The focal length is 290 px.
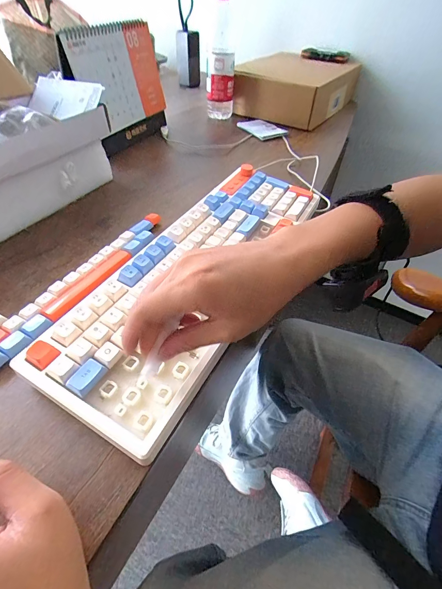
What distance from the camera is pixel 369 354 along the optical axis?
482mm

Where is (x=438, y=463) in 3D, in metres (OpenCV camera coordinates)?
(0.254, 0.197, 0.340)

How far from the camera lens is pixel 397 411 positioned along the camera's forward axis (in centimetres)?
41.2

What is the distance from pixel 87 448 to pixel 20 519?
0.068 metres

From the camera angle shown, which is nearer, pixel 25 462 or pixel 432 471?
pixel 25 462

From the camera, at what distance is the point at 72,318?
25.3 cm

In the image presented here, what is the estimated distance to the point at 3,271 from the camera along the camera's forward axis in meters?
0.343

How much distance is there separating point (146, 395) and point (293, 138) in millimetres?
669

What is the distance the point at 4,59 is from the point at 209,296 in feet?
1.876

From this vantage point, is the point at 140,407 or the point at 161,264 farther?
the point at 161,264

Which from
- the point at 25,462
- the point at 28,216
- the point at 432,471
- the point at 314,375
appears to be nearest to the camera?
the point at 25,462

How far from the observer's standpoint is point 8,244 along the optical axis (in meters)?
0.375

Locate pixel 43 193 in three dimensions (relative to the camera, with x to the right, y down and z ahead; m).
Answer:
(-0.238, -0.135, 0.394)

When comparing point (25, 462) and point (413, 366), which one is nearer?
point (25, 462)

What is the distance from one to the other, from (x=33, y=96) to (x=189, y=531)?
3.323ft

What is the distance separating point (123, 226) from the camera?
414 millimetres

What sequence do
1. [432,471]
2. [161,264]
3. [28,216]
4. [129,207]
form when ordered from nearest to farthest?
1. [161,264]
2. [432,471]
3. [28,216]
4. [129,207]

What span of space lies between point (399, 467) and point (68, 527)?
1.271 feet

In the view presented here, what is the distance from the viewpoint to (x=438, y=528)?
297 mm

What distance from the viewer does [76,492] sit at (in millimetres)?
203

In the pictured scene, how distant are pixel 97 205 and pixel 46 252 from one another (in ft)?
0.364

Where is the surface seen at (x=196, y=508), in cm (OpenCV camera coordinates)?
(-6.8, 59.3, 81.2)

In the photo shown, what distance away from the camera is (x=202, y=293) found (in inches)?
7.07
